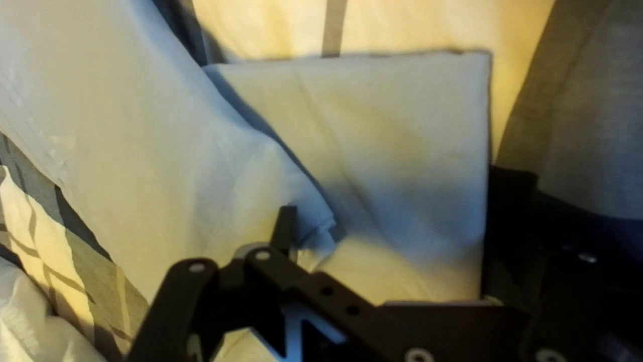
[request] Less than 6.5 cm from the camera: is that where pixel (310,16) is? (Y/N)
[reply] N
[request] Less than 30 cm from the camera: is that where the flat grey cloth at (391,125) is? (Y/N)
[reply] Y
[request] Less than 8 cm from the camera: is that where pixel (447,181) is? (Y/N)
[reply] N
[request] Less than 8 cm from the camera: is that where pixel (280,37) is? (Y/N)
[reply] N
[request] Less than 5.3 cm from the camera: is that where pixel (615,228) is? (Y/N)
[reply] N
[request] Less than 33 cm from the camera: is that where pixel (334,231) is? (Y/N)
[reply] Y
